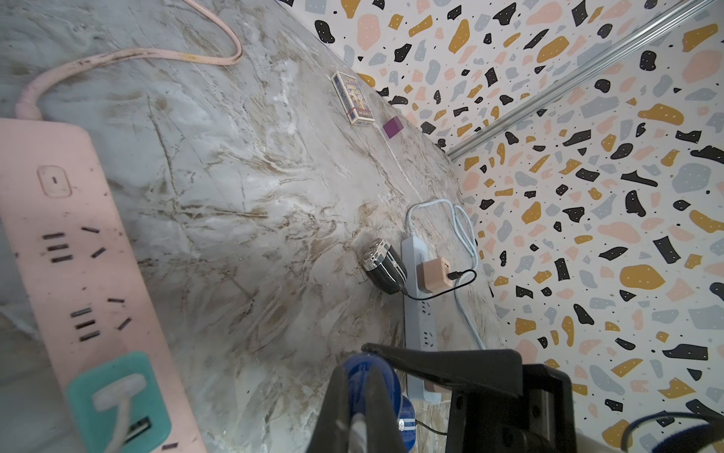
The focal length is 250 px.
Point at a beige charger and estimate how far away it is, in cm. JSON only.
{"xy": [431, 275], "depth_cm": 37.8}
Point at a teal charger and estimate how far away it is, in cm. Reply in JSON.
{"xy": [85, 418], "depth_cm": 11.9}
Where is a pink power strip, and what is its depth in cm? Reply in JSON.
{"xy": [78, 275], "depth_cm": 13.7}
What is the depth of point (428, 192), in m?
0.615
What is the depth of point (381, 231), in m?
0.413
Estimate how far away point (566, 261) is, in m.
0.652
